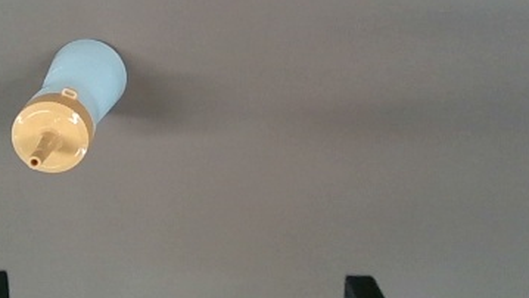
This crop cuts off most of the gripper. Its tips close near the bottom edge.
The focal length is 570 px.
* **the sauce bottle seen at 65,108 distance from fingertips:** 24.6 cm
